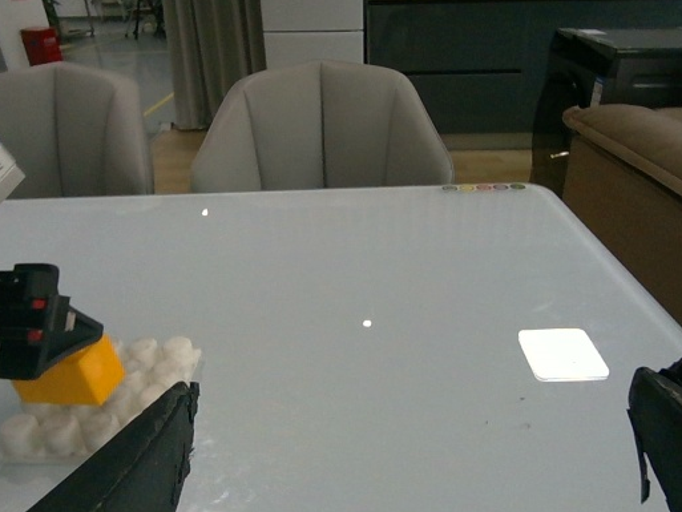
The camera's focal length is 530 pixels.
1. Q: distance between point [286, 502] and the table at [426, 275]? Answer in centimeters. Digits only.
34.4
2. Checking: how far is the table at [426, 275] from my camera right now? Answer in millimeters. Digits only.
650
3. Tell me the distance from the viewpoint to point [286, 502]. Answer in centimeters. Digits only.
37.8
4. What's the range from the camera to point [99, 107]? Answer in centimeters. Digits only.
100.1
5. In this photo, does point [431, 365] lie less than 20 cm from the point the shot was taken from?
No
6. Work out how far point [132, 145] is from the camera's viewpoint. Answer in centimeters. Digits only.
97.0
